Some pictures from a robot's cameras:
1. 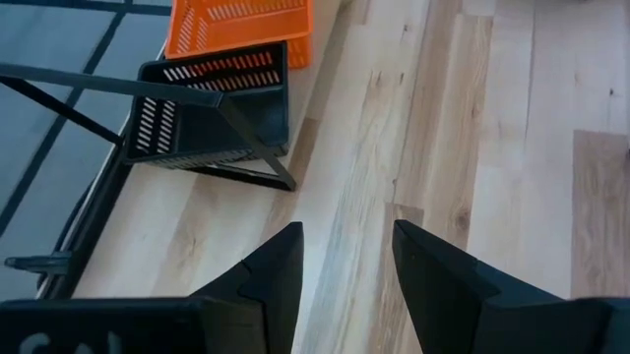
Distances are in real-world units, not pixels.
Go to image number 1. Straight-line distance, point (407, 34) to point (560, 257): 11.9 inches.
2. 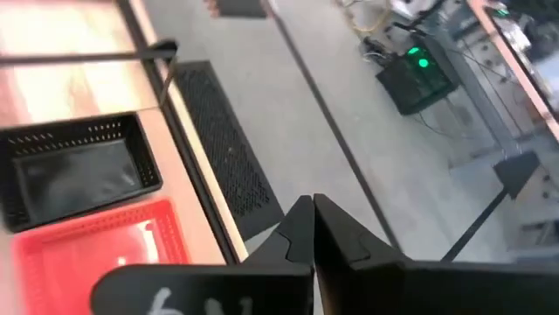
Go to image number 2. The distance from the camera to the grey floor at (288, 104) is 74.9 inches.
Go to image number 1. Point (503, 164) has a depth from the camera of 12.8 inches.
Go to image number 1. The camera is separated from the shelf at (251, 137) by 9.2 inches.
